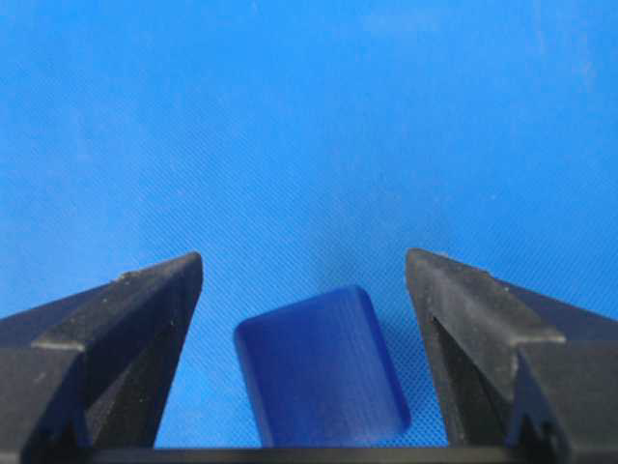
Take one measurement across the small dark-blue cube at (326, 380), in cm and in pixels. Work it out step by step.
Actual size ~ 3.8 cm
Edge pixels: (251, 404), (391, 360)
Size in pixels = sqrt((391 - 251)**2 + (404 - 360)**2) = 147 px
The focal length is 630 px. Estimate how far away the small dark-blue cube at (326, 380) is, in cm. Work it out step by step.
Depth = focal length * actual size / size in pixels = 630 * 3.8 / 147 = 16.3 cm
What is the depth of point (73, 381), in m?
0.086
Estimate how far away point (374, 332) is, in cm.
16.4
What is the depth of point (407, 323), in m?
0.204
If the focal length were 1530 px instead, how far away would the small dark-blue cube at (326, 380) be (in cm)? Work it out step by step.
Depth = focal length * actual size / size in pixels = 1530 * 3.8 / 147 = 39.6 cm
